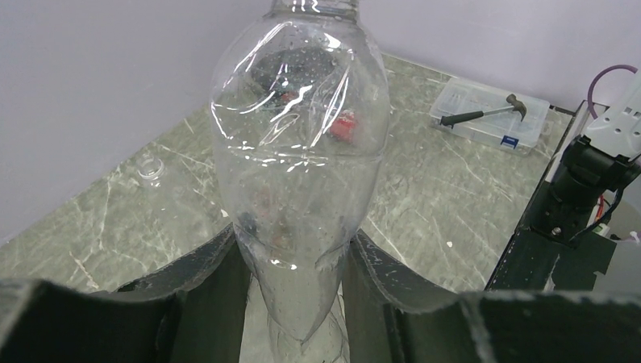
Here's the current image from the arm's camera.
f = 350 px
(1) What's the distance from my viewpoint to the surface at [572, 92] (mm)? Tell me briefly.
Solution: Measured from the camera, the surface at [572, 92] is 759 millimetres away.
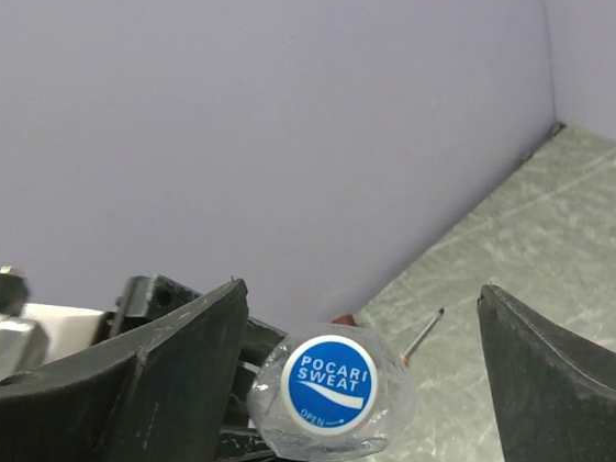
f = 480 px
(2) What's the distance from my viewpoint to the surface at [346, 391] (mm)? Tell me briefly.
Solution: Measured from the camera, the surface at [346, 391] is 139 millimetres away.
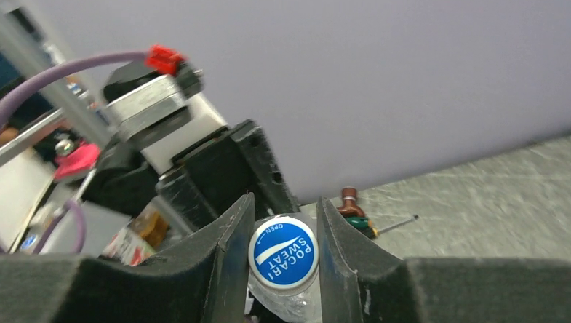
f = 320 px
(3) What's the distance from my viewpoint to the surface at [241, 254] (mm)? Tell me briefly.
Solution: Measured from the camera, the surface at [241, 254] is 115 millimetres away.
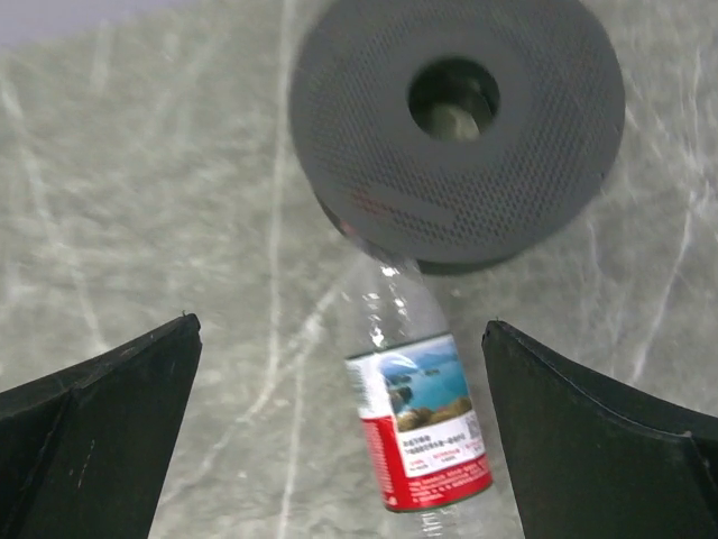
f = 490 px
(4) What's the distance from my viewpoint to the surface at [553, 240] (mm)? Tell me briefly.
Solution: Measured from the camera, the surface at [553, 240] is 342 millimetres away.
